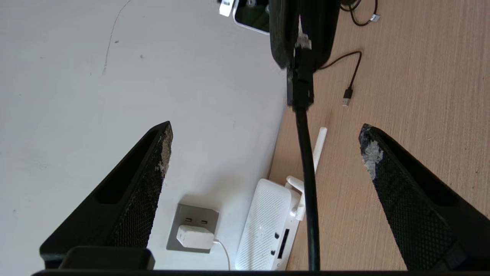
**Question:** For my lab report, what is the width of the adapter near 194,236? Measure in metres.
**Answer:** 0.04 metres

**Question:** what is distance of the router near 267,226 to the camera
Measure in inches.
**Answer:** 19 inches

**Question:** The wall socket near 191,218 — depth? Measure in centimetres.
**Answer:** 49 centimetres

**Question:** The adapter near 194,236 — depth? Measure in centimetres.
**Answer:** 46 centimetres

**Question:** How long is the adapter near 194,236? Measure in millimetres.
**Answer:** 71 millimetres

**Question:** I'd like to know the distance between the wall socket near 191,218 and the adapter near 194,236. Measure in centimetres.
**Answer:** 4 centimetres

